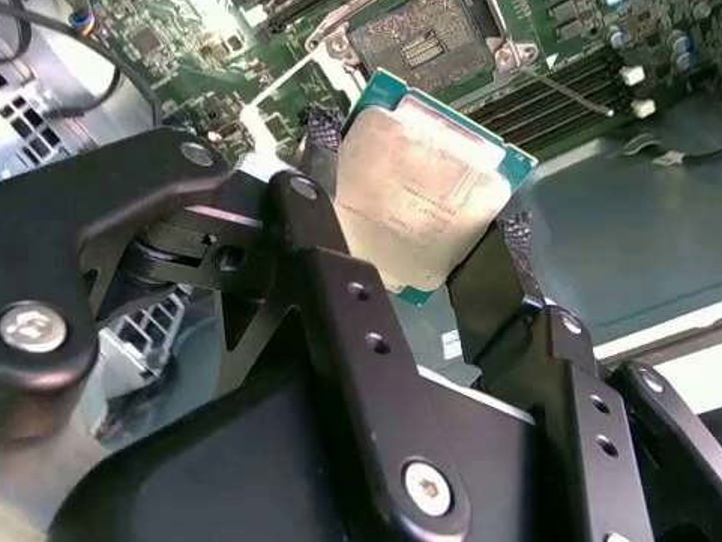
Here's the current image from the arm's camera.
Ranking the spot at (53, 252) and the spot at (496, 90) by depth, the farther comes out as the spot at (496, 90).
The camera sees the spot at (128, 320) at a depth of 33.6 cm.
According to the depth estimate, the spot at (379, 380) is 7.3 cm from the camera.
